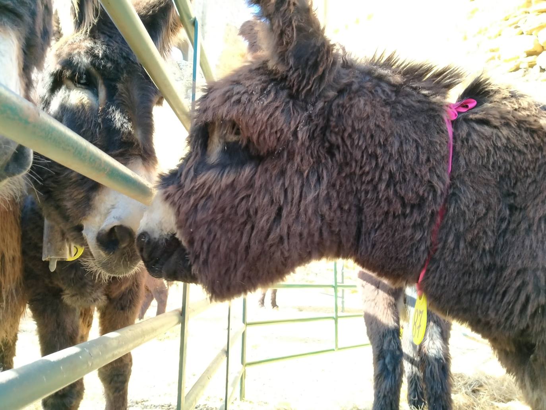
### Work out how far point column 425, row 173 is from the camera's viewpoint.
4.6 ft

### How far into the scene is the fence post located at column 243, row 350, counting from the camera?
10.2 ft

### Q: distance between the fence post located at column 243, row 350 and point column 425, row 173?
6.7 ft

